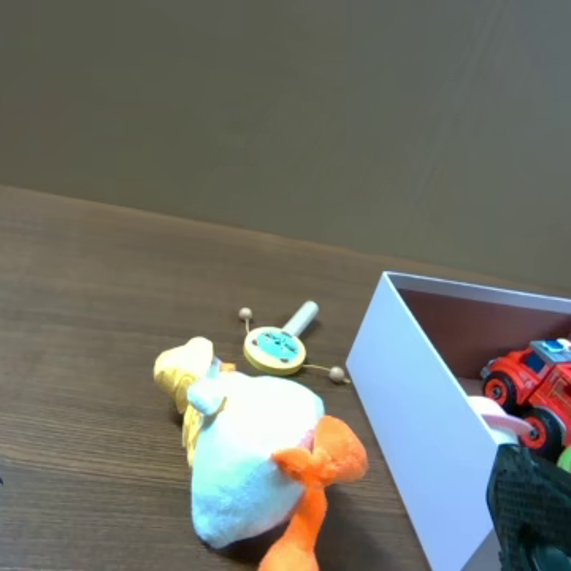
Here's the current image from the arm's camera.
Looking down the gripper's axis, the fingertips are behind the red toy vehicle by 23.7 cm.
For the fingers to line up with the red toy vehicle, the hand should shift 22.4 cm right.
